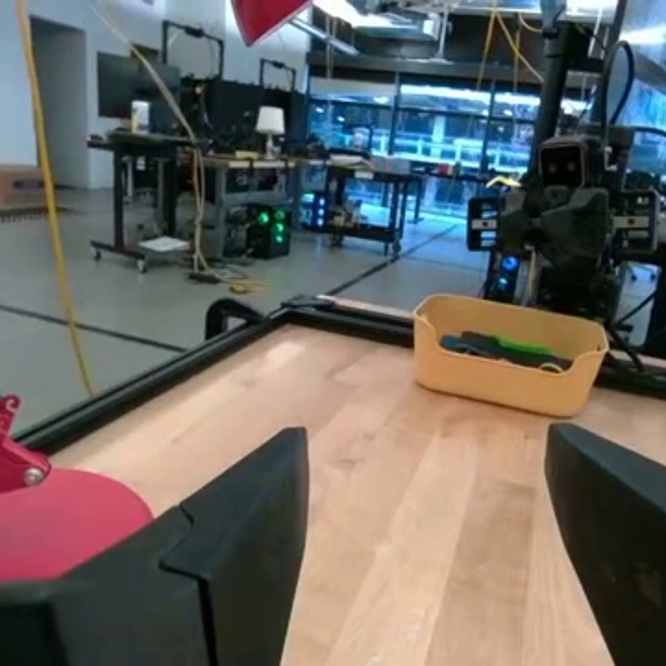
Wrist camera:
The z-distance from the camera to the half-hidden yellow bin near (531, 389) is 606 millimeters.
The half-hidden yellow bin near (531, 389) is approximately 185 millimeters in width.
